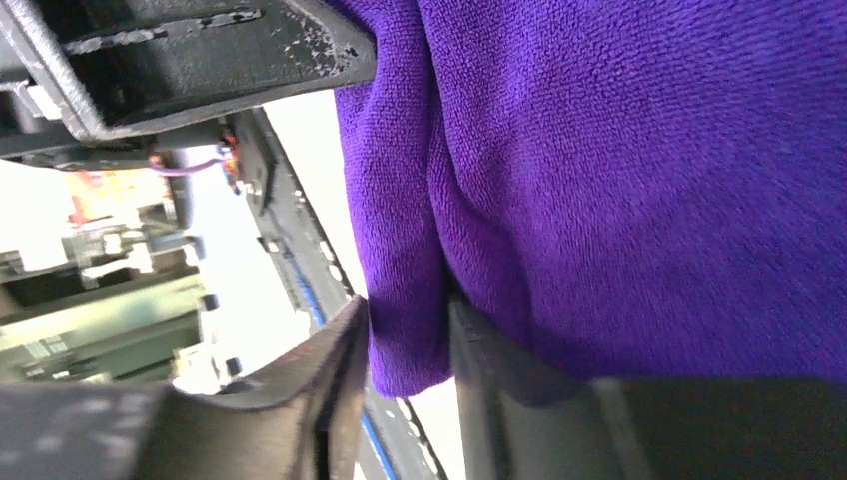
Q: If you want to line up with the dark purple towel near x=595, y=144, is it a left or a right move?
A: right
